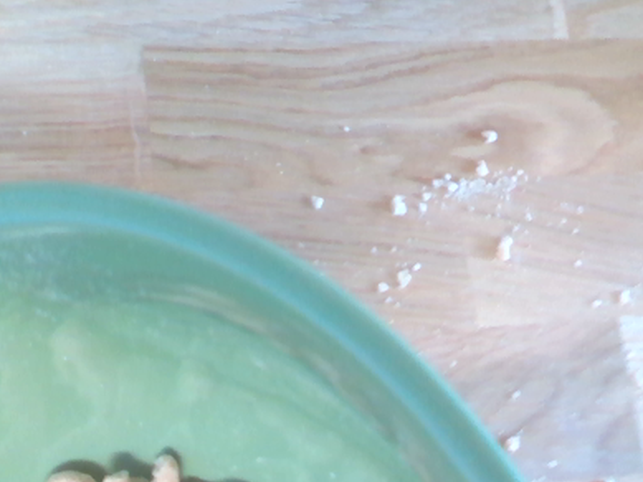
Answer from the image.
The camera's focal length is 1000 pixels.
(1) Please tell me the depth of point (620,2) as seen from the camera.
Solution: 0.363 m.
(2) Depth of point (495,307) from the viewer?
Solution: 0.322 m.
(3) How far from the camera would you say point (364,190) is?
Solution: 0.323 m.
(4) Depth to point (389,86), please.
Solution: 0.335 m.
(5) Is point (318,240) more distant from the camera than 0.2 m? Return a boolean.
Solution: True
